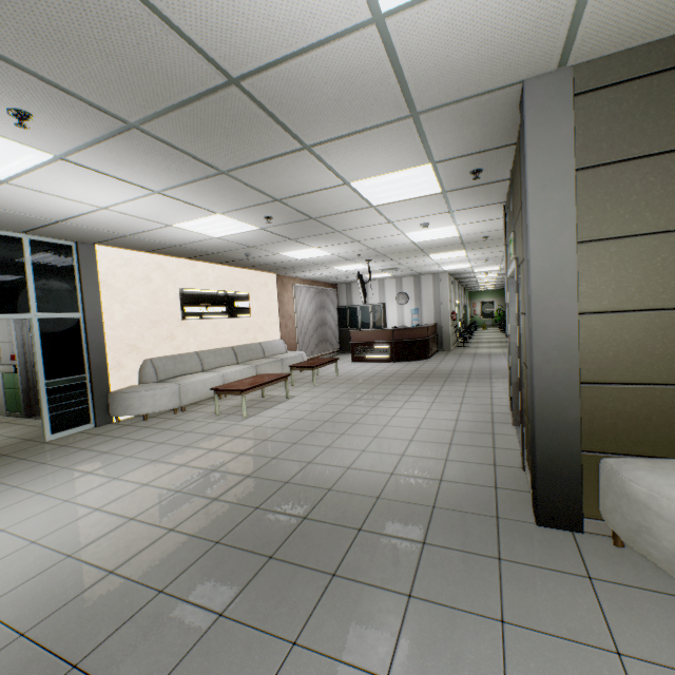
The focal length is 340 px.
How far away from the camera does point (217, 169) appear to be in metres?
3.51

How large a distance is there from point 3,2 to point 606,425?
4.23 meters

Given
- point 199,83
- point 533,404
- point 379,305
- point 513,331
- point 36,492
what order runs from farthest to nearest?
point 379,305
point 513,331
point 36,492
point 533,404
point 199,83

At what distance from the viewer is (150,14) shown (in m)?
1.72

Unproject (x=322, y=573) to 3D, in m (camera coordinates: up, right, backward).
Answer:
(-1.57, -0.10, -2.25)

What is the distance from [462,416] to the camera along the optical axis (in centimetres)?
539

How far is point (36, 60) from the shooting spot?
197 cm

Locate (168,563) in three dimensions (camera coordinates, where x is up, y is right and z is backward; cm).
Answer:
(-163, -122, -243)

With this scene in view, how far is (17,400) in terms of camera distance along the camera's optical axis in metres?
7.18

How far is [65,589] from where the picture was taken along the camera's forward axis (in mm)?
2250

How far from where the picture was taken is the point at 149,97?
92.0 inches

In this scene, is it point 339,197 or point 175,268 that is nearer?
point 339,197

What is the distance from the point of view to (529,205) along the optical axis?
245 cm

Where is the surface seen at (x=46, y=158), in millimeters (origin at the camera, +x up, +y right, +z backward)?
(1620, -2633, -3059)

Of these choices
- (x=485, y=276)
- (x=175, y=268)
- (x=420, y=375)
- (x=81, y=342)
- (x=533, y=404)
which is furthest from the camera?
(x=485, y=276)

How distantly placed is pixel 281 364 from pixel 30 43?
27.6 feet

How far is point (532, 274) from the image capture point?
8.13 ft

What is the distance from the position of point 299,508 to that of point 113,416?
497 cm

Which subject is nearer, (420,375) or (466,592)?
(466,592)

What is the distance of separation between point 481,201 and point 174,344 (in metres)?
6.76

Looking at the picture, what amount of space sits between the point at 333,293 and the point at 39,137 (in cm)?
1283

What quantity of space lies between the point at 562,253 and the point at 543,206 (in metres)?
0.37

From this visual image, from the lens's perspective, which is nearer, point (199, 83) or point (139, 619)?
point (139, 619)
